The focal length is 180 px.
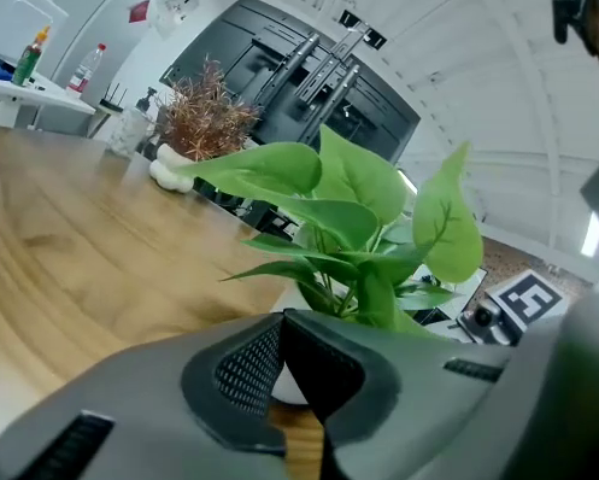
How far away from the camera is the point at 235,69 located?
0.578 m

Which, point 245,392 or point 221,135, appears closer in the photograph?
point 245,392

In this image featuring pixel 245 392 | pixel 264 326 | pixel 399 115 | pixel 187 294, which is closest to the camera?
pixel 245 392

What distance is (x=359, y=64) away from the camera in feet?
2.228

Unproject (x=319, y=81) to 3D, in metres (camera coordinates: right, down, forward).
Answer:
(0.099, -0.641, 0.590)

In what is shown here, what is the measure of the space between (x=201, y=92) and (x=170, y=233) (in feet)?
0.925

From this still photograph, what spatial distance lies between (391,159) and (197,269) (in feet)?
3.259

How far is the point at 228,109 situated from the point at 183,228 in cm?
24.6

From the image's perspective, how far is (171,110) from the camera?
0.255 metres

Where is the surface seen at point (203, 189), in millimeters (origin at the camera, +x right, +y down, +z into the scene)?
(-346, -179, 585)

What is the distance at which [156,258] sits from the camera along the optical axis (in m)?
0.163

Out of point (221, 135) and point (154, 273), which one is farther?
point (221, 135)

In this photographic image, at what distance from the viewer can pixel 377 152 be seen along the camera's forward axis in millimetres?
822

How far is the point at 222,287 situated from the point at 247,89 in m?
0.817

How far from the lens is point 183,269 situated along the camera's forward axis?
0.183 m

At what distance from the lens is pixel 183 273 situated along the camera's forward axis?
0.179 meters

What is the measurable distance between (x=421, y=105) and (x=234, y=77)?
2603 mm

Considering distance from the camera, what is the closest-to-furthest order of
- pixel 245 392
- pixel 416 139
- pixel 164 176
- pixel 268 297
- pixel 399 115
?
pixel 245 392 < pixel 268 297 < pixel 164 176 < pixel 399 115 < pixel 416 139

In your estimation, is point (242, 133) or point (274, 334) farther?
point (242, 133)

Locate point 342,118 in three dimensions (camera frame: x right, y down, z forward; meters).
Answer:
(0.210, -0.549, 0.728)

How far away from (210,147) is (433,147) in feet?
11.586

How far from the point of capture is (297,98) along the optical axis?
2.111 ft

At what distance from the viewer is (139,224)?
18.0 centimetres
